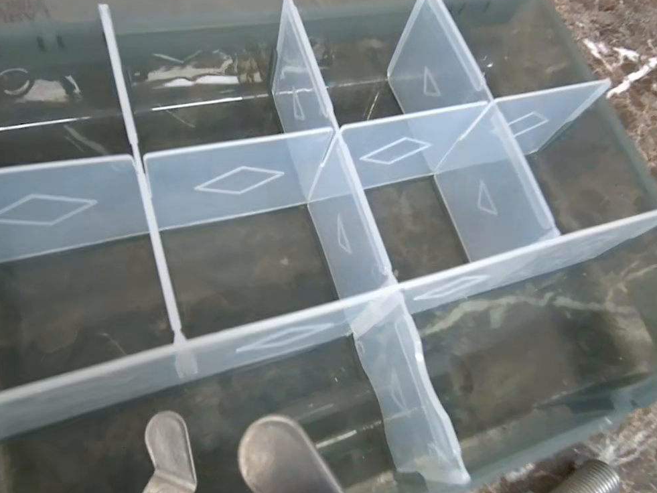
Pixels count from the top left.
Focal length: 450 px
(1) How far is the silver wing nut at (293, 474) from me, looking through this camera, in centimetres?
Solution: About 9.1 cm.
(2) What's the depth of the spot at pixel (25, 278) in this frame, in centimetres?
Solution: Approximately 17.9 cm.
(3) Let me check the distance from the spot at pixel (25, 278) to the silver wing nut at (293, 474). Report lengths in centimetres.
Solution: Straight line: 14.9 cm.
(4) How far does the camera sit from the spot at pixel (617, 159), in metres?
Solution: 0.228 m or so.
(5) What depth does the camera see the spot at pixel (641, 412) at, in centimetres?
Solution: 22.5 cm.
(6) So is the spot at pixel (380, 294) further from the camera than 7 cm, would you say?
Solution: yep
